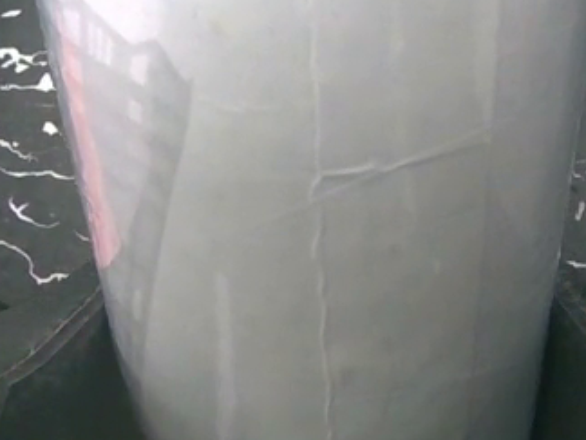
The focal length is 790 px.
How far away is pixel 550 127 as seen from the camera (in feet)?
0.24

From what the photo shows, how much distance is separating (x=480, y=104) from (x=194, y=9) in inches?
1.02

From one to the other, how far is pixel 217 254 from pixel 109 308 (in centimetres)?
2.8

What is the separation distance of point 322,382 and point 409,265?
16 millimetres

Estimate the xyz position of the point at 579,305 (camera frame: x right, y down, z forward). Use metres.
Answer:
(0.038, 0.011, 0.103)

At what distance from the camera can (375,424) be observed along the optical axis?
0.285ft

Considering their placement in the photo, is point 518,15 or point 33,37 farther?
point 33,37

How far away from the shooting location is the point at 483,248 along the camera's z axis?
0.08 meters

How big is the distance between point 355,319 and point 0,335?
1.74 inches

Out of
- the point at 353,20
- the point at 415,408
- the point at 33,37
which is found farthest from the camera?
the point at 33,37

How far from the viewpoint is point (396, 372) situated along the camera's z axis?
83mm

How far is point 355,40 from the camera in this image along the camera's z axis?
63 mm

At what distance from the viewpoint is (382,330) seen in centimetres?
7.9

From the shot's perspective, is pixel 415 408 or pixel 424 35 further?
pixel 415 408

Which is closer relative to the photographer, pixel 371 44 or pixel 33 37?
pixel 371 44

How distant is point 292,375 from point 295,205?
0.02 meters

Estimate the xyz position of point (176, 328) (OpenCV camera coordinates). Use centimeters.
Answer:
(-1.2, 1.1, 8.4)

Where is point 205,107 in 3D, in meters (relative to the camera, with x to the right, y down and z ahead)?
(-0.007, -0.010, 0.067)

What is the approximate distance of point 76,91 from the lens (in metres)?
0.07

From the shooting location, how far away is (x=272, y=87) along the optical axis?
6.5 centimetres

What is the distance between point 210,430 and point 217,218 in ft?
0.10

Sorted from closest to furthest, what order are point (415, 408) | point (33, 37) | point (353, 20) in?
point (353, 20) → point (415, 408) → point (33, 37)

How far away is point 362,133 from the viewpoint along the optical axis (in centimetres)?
6.7
